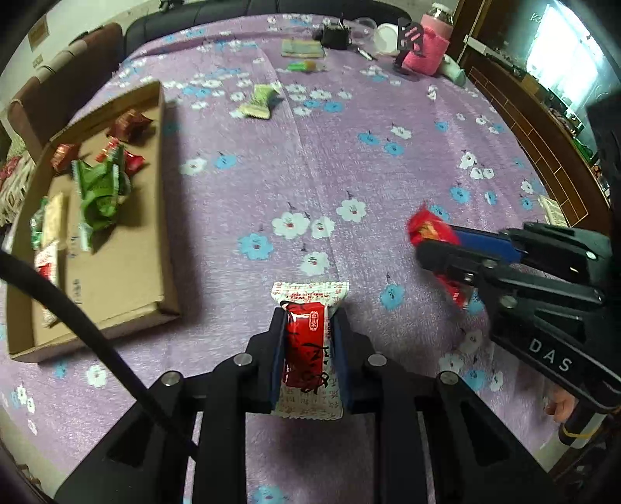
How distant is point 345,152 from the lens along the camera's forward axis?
21.3 centimetres

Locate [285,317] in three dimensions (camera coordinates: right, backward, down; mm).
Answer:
(-11, -106, 28)

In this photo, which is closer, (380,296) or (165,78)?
(380,296)

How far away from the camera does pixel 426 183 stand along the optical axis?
0.687 ft

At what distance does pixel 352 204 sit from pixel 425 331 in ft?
0.371

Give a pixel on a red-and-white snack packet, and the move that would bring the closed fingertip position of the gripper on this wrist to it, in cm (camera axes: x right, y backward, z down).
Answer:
(308, 348), offset (0.0, 2.9, 0.7)

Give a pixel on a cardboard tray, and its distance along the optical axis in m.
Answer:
[128, 286], 0.137 m

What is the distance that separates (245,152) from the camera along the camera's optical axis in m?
0.201

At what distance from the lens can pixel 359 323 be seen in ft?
0.485

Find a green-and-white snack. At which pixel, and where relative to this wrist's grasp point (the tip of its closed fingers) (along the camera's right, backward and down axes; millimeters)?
(259, 102), offset (-54, -90, -204)

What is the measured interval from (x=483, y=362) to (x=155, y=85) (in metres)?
0.461

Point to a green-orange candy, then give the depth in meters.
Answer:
[305,66], 0.266 meters

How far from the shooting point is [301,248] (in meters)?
0.167

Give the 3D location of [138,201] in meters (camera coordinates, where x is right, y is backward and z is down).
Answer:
(-0.148, -0.166, -0.048)

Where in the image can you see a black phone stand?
(410,38)

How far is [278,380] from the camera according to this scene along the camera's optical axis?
0.079 meters

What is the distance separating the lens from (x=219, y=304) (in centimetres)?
14.4

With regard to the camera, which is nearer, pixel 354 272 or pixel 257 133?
pixel 354 272

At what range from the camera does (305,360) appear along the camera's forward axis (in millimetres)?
100

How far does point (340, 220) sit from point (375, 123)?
0.152 metres

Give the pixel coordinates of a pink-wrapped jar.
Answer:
(427, 50)

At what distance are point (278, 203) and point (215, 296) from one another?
8.4 centimetres

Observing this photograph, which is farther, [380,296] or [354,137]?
[354,137]
